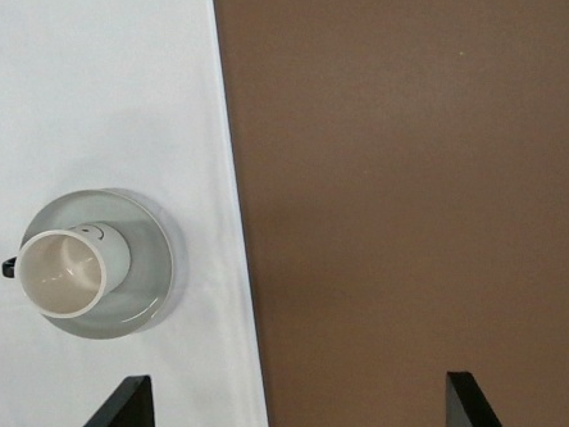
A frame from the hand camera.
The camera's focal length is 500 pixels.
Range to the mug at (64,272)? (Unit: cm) 63.4 centimeters
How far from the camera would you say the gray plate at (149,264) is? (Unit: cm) 62.2 centimeters
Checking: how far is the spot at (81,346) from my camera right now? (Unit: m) 0.653 meters
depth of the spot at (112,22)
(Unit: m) 0.592 meters
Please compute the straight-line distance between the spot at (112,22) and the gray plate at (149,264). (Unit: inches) 11.4 inches
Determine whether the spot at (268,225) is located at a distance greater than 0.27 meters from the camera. Yep
